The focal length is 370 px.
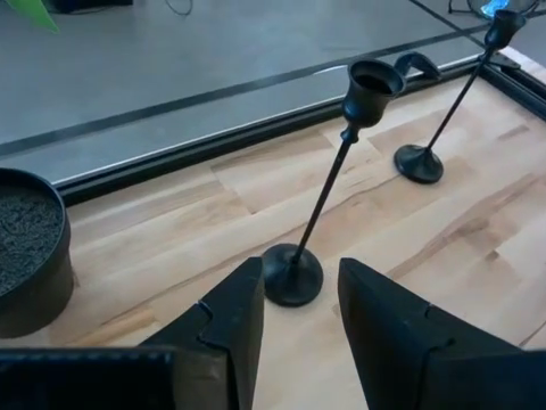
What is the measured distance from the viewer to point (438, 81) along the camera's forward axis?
0.648 m

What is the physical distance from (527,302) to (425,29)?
284.0 cm

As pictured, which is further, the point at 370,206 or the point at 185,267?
the point at 370,206

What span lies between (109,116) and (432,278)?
5.385ft

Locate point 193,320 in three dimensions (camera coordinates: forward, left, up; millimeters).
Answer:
(67, 15, -21)

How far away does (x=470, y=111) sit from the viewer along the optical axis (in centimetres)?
62.0

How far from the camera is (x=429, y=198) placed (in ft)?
1.565

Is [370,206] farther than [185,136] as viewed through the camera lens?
No

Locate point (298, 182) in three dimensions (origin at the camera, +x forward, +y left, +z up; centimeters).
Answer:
(46.0, -3.2, 2.7)

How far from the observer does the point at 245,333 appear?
0.234 ft

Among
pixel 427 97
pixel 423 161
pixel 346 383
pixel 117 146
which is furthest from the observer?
pixel 117 146

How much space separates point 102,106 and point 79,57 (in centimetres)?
43.2

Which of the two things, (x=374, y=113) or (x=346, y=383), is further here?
(x=346, y=383)

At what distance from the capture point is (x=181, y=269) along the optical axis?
0.364 m

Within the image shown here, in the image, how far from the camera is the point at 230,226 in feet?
1.325

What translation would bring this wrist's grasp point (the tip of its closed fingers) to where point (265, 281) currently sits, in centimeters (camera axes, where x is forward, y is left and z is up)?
(24.7, 1.6, -5.4)

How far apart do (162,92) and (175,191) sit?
5.168 feet

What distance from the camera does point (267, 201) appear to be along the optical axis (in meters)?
0.434

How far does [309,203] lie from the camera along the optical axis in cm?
44.1

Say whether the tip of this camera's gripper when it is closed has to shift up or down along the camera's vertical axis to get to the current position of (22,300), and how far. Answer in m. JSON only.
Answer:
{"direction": "down", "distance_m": 0.045}

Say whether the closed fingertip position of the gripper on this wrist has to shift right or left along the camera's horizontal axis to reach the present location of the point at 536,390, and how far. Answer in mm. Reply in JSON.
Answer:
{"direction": "right", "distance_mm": 18}

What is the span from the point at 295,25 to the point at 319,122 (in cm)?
219.8

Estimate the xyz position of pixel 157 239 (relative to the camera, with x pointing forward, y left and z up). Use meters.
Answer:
(0.380, 0.120, -0.036)

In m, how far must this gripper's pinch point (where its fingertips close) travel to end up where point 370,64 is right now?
0.143

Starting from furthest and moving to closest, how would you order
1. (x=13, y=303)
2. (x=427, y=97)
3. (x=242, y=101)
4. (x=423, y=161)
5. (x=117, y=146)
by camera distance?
1. (x=242, y=101)
2. (x=117, y=146)
3. (x=427, y=97)
4. (x=423, y=161)
5. (x=13, y=303)

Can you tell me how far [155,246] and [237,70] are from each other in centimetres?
185.7

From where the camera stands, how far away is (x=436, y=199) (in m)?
0.477
